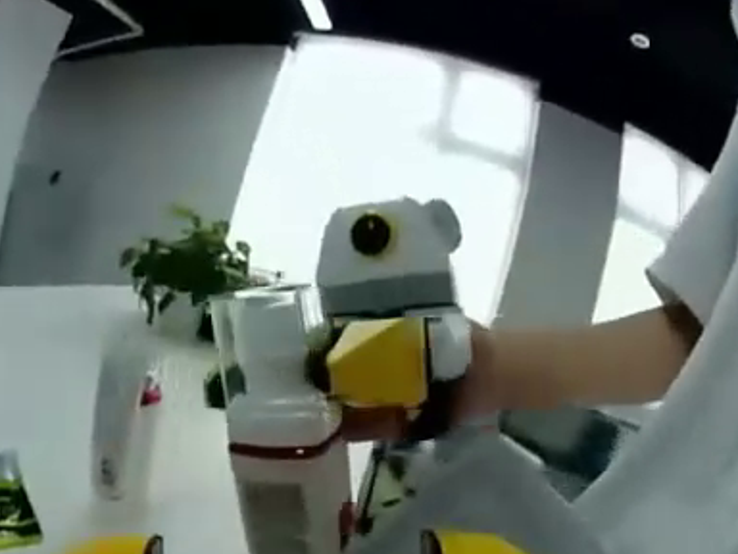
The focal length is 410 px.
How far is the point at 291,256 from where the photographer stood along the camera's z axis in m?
2.594

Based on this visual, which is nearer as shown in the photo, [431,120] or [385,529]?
[385,529]

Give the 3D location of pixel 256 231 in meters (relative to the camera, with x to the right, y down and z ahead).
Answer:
(-0.725, -0.308, 2.603)

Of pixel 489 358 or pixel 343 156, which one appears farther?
pixel 343 156

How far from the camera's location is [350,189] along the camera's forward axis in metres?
2.599

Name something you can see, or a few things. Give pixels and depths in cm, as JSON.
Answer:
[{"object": "white bottle", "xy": [285, 503], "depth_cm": 9.0}, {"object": "white tube", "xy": [120, 429], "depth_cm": 29.0}]

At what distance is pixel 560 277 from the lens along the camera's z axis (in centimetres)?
245.3

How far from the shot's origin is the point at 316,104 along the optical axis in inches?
103.69

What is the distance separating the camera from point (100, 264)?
2586 millimetres

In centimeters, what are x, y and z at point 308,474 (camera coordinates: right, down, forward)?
(-1.4, 4.7, 9.0)

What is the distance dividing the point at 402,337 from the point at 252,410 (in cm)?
4.5

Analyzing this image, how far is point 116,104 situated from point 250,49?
1181 mm

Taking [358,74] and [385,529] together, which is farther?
[358,74]

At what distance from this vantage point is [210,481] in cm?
41.7

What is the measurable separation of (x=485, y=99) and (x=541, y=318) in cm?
149.8

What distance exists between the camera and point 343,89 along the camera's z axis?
263.3 centimetres

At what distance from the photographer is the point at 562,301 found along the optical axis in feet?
8.019

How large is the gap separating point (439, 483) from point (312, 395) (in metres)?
0.308
